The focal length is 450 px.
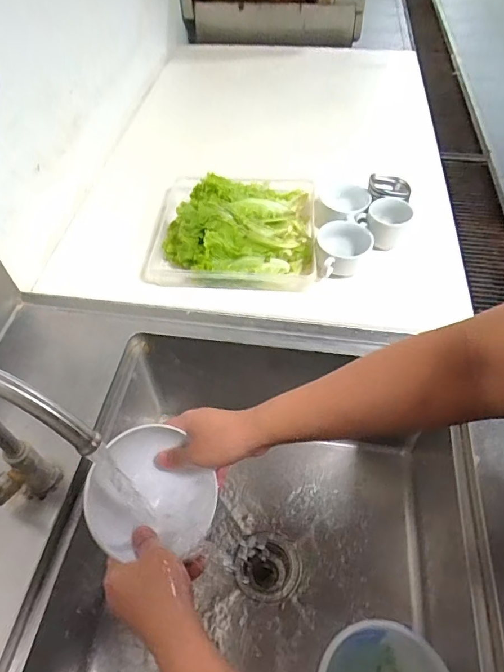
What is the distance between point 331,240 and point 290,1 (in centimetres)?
151.9

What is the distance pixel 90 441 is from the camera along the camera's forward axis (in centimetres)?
33.9

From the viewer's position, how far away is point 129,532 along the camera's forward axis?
43.0 cm

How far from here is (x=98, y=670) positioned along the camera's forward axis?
66.6cm

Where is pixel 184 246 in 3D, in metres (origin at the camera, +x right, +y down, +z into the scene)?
(-0.126, -0.167, 0.845)

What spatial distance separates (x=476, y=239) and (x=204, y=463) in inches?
85.33

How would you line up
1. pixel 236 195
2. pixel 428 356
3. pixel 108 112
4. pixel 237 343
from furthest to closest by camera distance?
1. pixel 108 112
2. pixel 236 195
3. pixel 237 343
4. pixel 428 356

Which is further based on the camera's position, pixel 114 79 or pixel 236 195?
pixel 114 79

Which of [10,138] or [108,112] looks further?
[108,112]

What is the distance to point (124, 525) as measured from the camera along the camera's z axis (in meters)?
0.43

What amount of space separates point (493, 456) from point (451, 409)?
297mm

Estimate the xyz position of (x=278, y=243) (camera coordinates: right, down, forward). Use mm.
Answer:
(49, -171, 837)

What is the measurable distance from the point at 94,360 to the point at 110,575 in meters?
0.38

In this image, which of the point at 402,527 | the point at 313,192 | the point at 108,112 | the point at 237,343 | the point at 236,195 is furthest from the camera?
the point at 108,112

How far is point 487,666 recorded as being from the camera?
453 millimetres

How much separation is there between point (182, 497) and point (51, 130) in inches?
30.68

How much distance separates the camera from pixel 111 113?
1.16 meters

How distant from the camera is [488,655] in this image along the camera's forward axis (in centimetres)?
45.7

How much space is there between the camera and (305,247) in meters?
0.85

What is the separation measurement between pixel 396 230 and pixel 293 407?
0.58 meters

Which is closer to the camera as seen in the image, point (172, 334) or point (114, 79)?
point (172, 334)

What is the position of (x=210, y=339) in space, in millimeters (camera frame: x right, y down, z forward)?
(-65, 7, 709)

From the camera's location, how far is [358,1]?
1914mm
